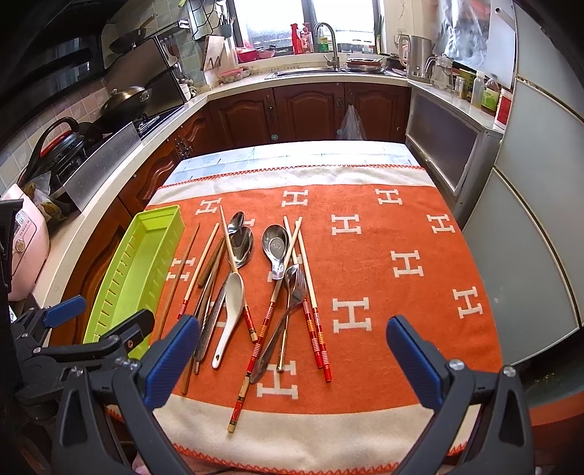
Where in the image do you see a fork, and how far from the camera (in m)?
[297,282], 0.285 m

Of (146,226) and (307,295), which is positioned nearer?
(307,295)

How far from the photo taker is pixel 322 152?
1.659ft

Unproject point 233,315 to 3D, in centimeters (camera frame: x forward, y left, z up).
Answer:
(27.2, 7.6, -8.1)

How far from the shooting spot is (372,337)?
237 mm

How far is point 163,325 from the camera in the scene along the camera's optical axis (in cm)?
27.2

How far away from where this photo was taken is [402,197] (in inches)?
14.77

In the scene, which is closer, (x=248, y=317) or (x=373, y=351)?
(x=373, y=351)

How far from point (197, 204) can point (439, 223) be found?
18.50 inches

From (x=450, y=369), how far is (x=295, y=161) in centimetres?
50.5

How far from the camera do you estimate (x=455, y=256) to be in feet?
0.936

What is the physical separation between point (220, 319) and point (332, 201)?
0.881 feet

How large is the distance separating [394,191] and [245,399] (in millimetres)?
417

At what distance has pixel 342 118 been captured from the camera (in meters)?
1.029

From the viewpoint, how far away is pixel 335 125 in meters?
1.065

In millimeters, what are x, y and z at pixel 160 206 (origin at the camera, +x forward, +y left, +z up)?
(452, 312, 106)

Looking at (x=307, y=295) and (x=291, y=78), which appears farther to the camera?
(x=291, y=78)

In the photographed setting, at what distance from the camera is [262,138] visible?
1.133m
